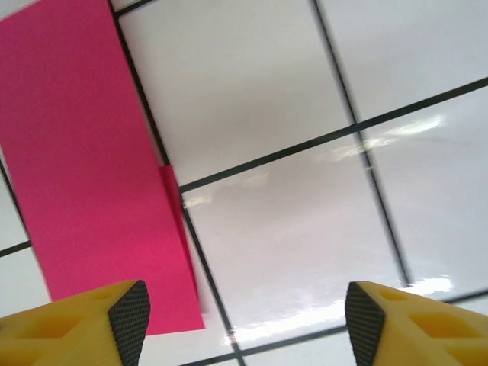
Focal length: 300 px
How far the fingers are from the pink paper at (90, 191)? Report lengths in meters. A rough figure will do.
0.12 m
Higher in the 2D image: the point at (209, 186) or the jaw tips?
the point at (209, 186)
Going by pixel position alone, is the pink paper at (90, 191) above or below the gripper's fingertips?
above
